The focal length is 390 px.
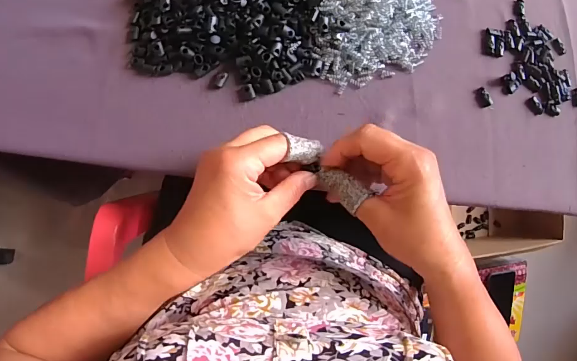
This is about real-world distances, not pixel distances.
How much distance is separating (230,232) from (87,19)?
28.1cm

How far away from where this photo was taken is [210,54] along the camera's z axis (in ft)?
1.12

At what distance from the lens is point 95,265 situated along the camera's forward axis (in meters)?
0.38

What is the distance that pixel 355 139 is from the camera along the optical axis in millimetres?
275

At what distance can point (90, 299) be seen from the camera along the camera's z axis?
0.880 ft

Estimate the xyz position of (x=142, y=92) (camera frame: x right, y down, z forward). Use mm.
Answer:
(-139, -85, 346)

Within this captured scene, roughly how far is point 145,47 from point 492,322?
417 millimetres

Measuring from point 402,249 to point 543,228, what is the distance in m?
0.90

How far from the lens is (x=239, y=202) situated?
260mm

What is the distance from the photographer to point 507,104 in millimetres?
363

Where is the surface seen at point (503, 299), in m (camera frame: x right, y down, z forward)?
(0.516, 0.278, 0.779)

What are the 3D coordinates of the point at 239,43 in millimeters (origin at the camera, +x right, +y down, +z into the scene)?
(-43, -126, 340)

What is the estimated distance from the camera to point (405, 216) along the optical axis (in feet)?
0.86

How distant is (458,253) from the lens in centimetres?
27.7

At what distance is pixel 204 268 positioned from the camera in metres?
0.26
